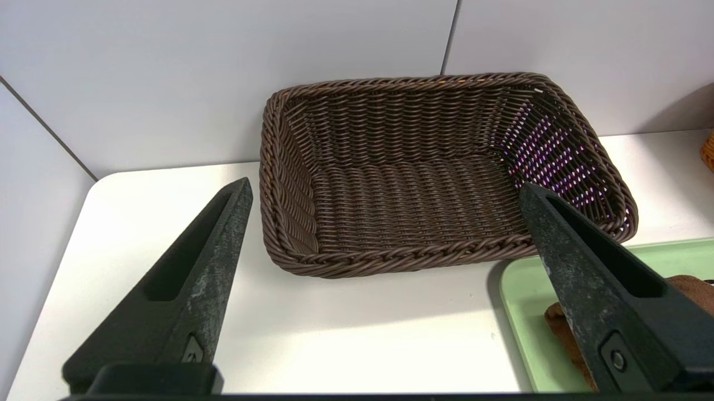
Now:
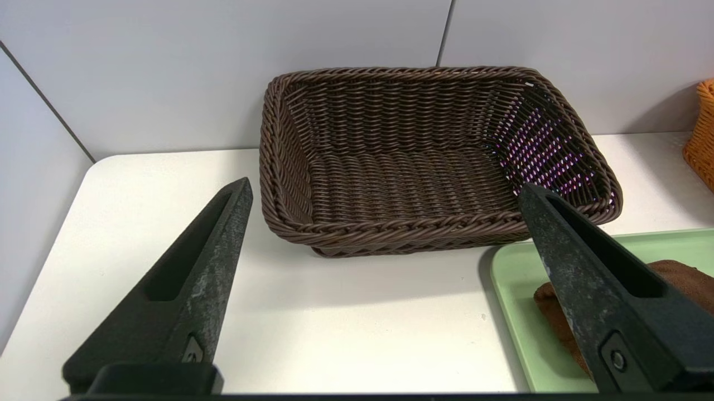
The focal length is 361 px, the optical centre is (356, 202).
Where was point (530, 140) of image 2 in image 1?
[539, 149]
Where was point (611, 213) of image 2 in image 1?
[626, 232]
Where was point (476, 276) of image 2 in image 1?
[484, 293]
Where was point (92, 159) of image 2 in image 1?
[94, 177]
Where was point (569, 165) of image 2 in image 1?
[580, 177]
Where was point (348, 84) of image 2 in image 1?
[349, 97]
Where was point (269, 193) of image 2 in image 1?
[270, 221]
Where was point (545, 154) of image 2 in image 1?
[555, 164]
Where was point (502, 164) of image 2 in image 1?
[510, 171]
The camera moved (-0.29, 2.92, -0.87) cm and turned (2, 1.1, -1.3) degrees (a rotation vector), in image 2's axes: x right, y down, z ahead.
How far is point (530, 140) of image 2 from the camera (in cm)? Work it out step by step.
In image 1: (539, 149)
Lens distortion: small
Without the rotation = (539, 149) rotated by (-2, -1.1, 1.3) degrees = (531, 166)
Disparity in y = 166 - 140 = 26 px
Pixels from centre = 166 - 202 = -36 px
Depth = (focal length × move down - pixels from centre × move ahead) / disparity = (361 × 2.92 - (-36) × (-0.87)) / 26 = (1054.12 - 31.32) / 26 = 1022.8 / 26 = 39.3 cm
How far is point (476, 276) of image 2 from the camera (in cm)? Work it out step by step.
In image 1: (484, 293)
Lens distortion: small
Without the rotation = (484, 293) rotated by (-2, -1.1, 1.3) degrees = (475, 309)
Disparity in y = 309 - 276 = 33 px
Pixels from centre = 309 - 202 = 107 px
Depth = (focal length × move down - pixels from centre × move ahead) / disparity = (361 × 2.92 - 107 × (-0.87)) / 33 = (1054.12 - (-93.09)) / 33 = 1147.21 / 33 = 34.8 cm
